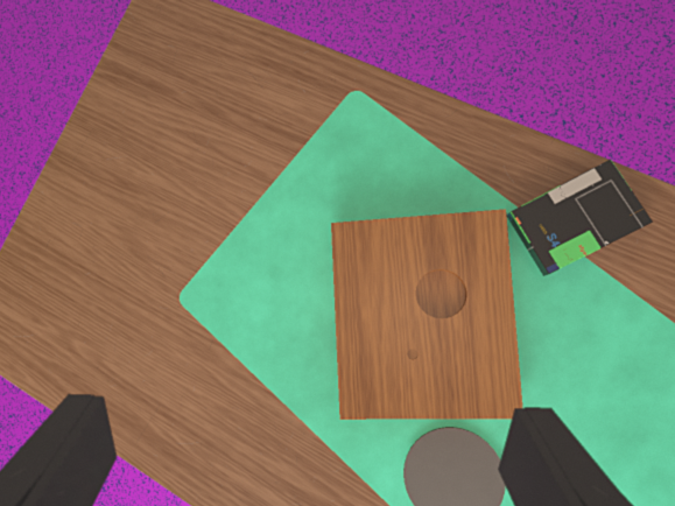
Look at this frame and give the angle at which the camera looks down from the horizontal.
around 79°
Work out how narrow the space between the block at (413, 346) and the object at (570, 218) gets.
around 7 millimeters
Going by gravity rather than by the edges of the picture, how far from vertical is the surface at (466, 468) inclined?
around 90°
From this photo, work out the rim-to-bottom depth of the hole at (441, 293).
around 8 millimeters
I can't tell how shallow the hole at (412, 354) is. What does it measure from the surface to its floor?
around 3 millimeters
